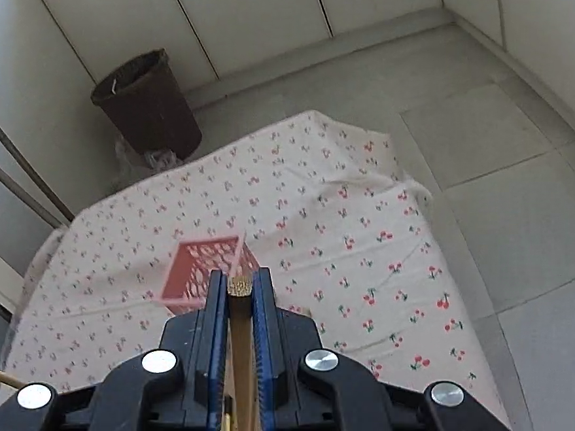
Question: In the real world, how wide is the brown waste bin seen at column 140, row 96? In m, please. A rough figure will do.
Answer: 0.22 m

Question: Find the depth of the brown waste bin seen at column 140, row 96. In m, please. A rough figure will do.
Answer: 1.06 m

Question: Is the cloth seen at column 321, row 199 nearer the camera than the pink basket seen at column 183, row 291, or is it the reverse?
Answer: the pink basket

